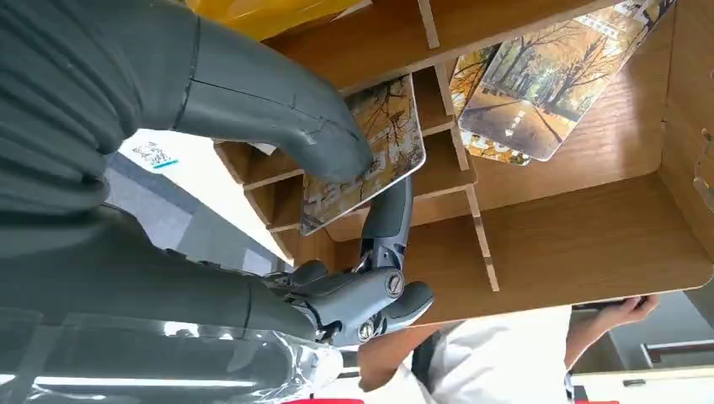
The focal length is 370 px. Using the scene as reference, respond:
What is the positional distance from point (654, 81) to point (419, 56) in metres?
0.13

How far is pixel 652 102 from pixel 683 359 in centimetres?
275.8

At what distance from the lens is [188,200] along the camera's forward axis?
70.79 inches

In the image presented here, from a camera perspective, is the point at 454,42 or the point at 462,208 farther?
the point at 462,208

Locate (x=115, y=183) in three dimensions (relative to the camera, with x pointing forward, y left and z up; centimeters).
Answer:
(162.3, 108.6, 9.7)

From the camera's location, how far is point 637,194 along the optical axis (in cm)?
19.7

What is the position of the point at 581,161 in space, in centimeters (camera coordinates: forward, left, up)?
(19.9, -12.3, 2.4)

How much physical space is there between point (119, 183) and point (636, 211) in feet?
6.18

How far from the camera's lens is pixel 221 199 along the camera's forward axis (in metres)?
0.35

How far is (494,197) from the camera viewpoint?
220 mm

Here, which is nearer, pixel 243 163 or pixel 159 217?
pixel 243 163

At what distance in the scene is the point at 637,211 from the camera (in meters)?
0.19

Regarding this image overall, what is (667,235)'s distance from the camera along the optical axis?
0.18 metres

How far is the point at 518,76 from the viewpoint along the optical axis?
175 millimetres

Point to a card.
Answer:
(370, 160)

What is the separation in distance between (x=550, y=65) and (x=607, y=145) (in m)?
0.06

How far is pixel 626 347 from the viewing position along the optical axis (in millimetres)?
2206

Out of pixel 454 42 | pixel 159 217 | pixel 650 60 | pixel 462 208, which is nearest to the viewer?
pixel 454 42
